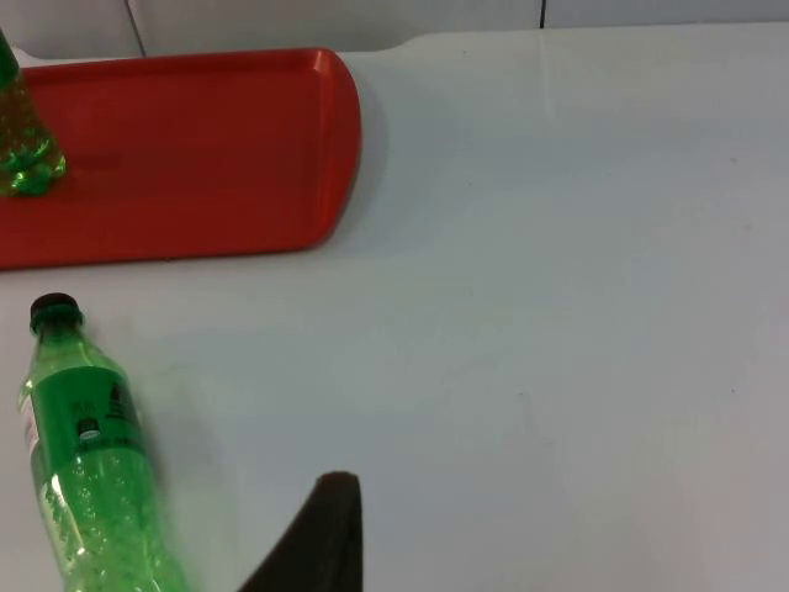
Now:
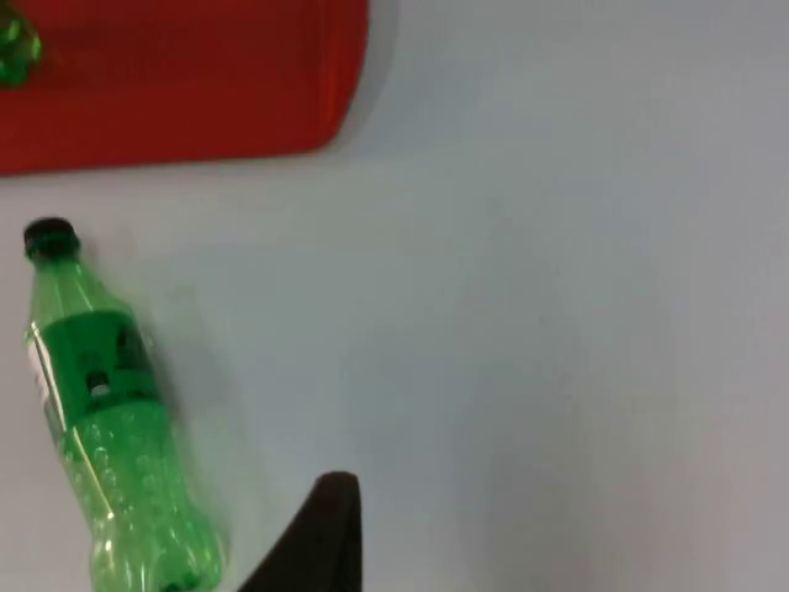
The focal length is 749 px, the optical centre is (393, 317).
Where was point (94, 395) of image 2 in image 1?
[82, 439]
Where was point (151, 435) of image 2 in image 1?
[134, 482]
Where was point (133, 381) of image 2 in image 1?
[122, 431]
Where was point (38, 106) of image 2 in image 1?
[57, 213]
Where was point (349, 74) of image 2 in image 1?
[343, 187]
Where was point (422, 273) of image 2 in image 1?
[406, 350]
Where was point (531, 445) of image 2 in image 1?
[515, 506]
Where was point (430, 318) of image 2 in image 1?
[414, 390]
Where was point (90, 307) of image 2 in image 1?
[88, 362]
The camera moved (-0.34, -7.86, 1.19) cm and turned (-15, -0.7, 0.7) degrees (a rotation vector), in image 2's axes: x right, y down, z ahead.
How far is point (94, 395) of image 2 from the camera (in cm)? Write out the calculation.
In image 1: (82, 439)
Lens distortion: small
With the camera's turn undone = (82, 439) rotated by (15, 0.7, -0.7) degrees = (96, 245)
Parallax in y = 245 − 395 = -150 px
Pixels from centre = 245 − 317 = -72 px
Depth = (focal length × move down − pixels from centre × move ahead) / parallax = (749 × (-7.86) − (-72) × 1.19) / (-150) = (-5887.14 − (-85.68)) / (-150) = -5801.46 / (-150) = 38.7 cm
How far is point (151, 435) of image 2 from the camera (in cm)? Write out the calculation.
In image 1: (134, 482)
Lens distortion: small
With the camera's turn undone = (134, 482) rotated by (15, 0.7, -0.7) degrees = (151, 286)
Parallax in y = 286 − 435 = -149 px
Pixels from centre = 286 − 317 = -31 px
Depth = (focal length × move down − pixels from centre × move ahead) / parallax = (749 × (-7.86) − (-31) × 1.19) / (-149) = (-5887.14 − (-36.89)) / (-149) = -5850.25 / (-149) = 39.3 cm
